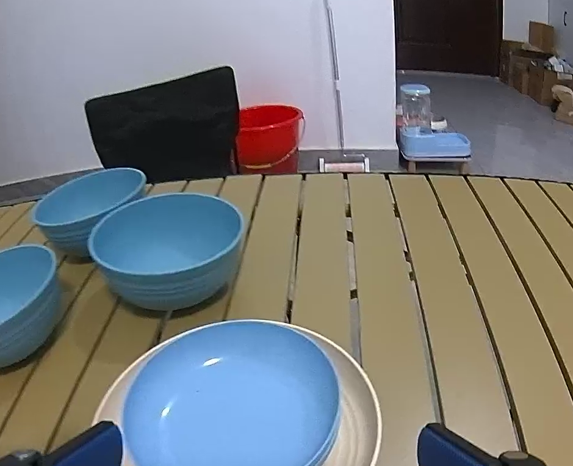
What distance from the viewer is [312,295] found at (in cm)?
42.8

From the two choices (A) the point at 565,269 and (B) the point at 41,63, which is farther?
(B) the point at 41,63

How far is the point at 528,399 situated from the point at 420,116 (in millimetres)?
1639

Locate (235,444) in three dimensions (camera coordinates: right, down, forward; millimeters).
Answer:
(-34, 137, 273)

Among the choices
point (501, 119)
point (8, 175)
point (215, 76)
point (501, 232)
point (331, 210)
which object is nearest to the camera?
point (501, 232)

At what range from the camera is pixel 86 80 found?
71.93 inches

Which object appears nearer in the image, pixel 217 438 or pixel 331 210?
pixel 217 438

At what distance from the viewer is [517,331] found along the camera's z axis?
1.182 ft

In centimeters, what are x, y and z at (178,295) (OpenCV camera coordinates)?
(-9.3, 5.3, 38.2)

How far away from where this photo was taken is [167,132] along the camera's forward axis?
105.2 cm

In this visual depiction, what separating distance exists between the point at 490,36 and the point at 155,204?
402.8 centimetres

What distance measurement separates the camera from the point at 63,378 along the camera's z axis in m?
0.358

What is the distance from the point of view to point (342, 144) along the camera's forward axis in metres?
1.858

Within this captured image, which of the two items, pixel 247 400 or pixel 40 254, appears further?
pixel 40 254

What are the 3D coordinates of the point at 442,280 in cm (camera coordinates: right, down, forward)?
(15.6, 4.4, 43.3)

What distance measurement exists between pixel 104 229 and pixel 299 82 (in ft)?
4.812

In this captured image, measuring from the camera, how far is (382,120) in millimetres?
1784

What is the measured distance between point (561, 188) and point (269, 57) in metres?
1.357

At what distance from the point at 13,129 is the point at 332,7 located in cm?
161.6

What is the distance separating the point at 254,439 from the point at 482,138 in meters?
2.310

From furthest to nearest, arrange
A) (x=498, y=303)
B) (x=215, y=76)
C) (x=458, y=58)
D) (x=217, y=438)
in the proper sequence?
(x=458, y=58), (x=215, y=76), (x=498, y=303), (x=217, y=438)

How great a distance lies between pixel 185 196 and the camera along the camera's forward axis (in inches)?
19.02

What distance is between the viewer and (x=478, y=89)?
3.227m
